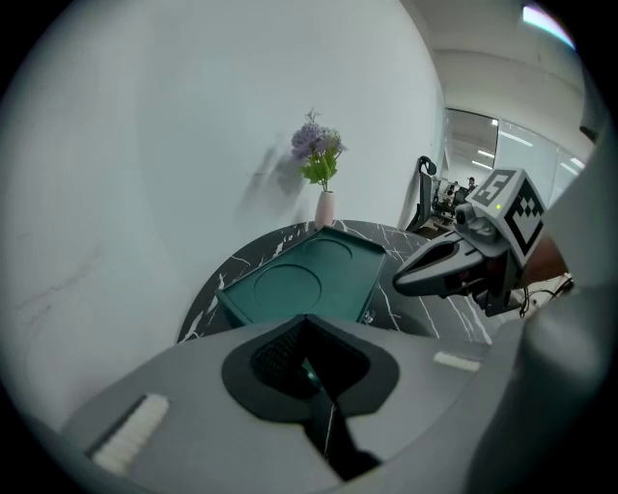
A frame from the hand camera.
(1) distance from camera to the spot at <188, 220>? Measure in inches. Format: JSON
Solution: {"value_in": 11.2}
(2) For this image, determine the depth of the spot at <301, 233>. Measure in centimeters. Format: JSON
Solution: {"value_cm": 45.3}
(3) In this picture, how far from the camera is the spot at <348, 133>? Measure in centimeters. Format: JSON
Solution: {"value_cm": 45.5}
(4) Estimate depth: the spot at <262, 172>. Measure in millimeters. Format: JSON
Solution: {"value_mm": 351}
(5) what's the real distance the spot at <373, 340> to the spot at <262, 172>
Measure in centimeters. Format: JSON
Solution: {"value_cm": 40.4}
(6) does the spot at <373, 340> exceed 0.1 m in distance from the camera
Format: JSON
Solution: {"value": false}
